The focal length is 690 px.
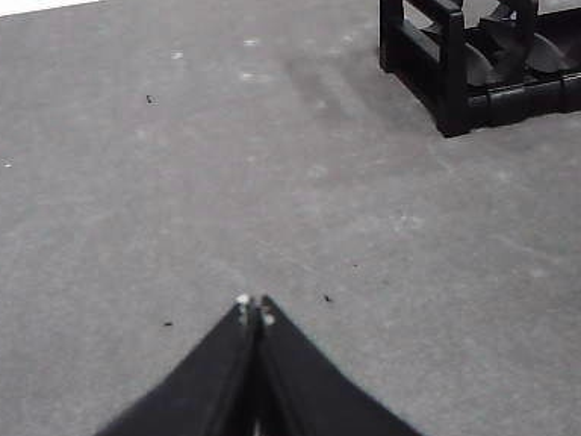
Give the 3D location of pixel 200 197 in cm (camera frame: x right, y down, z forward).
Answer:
(-5.1, -1.2, 38.6)

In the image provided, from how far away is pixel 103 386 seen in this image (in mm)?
279

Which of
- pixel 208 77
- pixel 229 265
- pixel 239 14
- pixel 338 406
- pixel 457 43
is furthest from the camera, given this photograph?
pixel 239 14

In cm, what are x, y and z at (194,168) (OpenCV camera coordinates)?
(-5.8, -3.0, 41.3)

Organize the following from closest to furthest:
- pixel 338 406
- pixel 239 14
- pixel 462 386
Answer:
pixel 338 406, pixel 462 386, pixel 239 14

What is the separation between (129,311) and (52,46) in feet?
1.256

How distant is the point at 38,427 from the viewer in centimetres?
26.5

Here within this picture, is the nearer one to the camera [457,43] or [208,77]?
[457,43]

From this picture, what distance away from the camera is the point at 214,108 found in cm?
47.8

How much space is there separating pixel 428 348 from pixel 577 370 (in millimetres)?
54

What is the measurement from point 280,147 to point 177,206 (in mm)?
82

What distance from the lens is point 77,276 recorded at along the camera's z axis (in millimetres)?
338

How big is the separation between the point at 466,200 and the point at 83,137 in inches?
10.01

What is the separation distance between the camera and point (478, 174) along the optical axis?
1.257 feet

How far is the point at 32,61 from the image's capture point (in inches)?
22.99

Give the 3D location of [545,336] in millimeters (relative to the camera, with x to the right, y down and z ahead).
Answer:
(102, 47, 285)

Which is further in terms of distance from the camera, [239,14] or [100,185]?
[239,14]

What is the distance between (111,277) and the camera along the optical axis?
1.098 ft

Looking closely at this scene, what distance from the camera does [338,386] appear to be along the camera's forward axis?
95 mm

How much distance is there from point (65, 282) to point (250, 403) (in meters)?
0.243

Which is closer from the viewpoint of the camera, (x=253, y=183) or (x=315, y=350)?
(x=315, y=350)

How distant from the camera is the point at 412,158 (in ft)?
1.325

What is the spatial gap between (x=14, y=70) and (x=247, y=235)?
0.329 m
